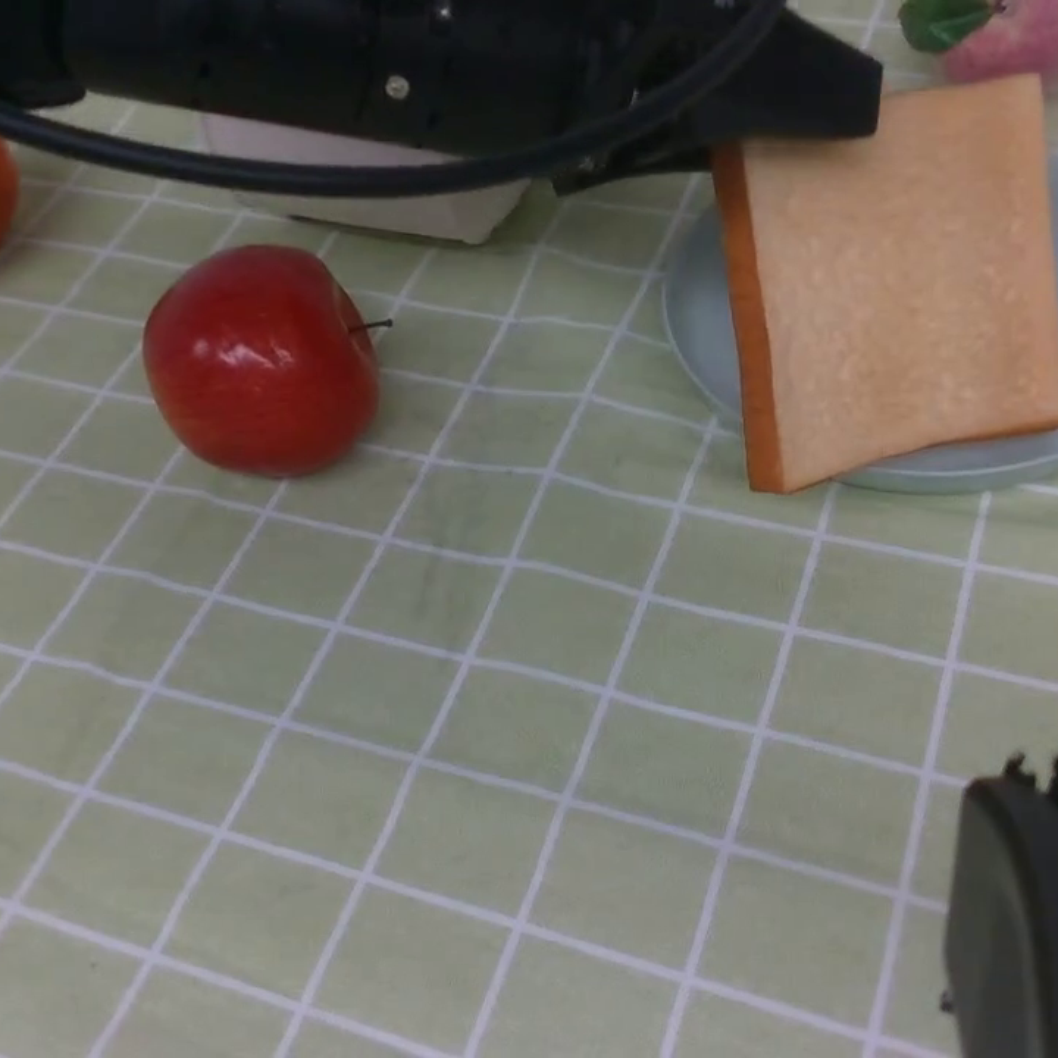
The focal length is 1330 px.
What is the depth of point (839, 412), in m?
0.425
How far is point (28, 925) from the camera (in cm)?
39.1
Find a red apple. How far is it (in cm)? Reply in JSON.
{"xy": [253, 343], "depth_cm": 44.0}
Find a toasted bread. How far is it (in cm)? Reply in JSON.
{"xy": [886, 229], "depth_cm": 42.0}
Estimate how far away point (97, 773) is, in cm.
42.2
